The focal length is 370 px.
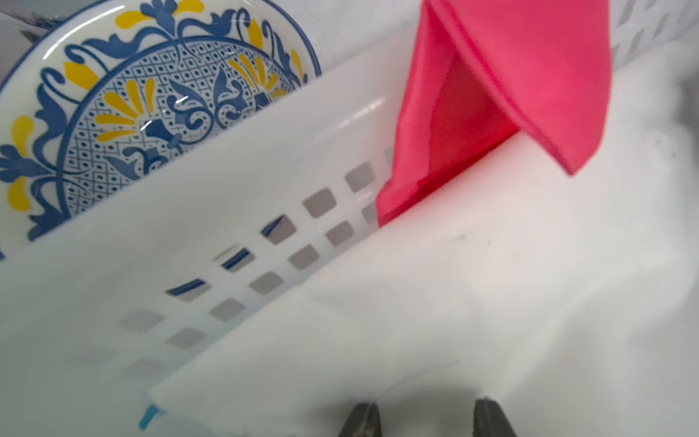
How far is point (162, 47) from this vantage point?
6.90 inches

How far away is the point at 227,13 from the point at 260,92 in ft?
0.105

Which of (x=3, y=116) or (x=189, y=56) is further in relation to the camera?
(x=189, y=56)

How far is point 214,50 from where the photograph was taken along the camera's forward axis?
176 mm

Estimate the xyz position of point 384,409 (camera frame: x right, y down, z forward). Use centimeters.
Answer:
(1.1, 5.1, 10.6)

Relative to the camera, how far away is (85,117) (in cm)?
17.4

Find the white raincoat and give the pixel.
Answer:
(613, 304)

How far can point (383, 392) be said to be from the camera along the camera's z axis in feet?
0.351

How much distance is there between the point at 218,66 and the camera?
17.9 cm

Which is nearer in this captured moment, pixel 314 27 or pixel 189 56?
pixel 189 56

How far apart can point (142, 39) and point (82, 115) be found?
39 mm

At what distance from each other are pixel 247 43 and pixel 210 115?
0.037m

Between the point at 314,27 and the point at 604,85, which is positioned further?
the point at 314,27

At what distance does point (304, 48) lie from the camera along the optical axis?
0.146 m

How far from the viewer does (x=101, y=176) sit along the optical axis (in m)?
0.176

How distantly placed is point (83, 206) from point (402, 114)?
0.504ft

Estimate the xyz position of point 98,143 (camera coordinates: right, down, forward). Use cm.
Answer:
(-10.4, -3.0, 17.7)

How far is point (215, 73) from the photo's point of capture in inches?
7.11
